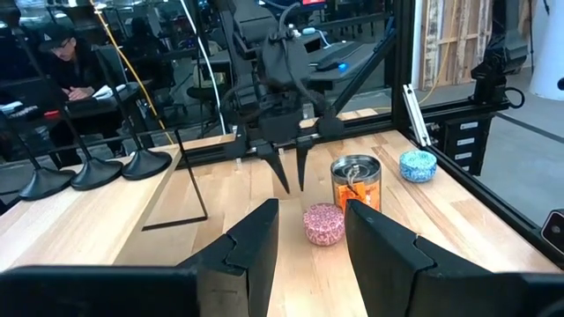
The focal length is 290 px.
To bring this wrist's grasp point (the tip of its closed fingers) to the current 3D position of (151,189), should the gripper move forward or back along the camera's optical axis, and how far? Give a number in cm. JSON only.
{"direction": "forward", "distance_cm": 24.5}

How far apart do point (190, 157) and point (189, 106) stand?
2.951 metres

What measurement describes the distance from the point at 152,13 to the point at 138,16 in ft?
0.490

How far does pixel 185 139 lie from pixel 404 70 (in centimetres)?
282.4

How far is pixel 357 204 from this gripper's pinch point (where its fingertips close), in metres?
0.019

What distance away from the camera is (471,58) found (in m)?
3.468

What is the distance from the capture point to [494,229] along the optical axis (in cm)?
40.4

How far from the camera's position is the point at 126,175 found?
0.383 metres

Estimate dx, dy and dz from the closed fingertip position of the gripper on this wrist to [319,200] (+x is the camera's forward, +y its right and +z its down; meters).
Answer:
(0.416, 0.054, 0.052)

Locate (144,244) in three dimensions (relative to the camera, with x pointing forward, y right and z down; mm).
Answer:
(491, -242, 144)

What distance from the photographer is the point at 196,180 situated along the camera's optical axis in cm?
65.8

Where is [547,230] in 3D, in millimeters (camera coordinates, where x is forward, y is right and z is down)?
(359, 334, 87)

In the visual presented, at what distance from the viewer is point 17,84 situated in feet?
6.071

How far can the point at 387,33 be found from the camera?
62.9cm

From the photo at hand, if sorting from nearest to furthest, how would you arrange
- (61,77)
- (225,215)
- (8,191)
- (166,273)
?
(166,273)
(225,215)
(61,77)
(8,191)

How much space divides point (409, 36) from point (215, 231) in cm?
56.7

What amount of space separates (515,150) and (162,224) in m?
2.488

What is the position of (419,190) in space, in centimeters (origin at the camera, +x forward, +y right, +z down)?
(50.5, 23.9, 5.2)

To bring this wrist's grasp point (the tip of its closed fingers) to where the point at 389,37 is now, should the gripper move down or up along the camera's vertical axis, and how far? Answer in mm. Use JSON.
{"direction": "up", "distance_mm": 293}

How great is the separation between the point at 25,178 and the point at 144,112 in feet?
5.461

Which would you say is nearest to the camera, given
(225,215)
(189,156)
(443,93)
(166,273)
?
(166,273)

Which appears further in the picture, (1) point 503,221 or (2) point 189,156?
(2) point 189,156

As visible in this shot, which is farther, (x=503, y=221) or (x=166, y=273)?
(x=503, y=221)

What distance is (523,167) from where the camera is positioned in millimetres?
1880

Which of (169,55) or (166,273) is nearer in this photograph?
(166,273)

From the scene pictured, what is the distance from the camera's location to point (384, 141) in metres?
0.685

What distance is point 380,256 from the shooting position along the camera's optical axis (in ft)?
0.245
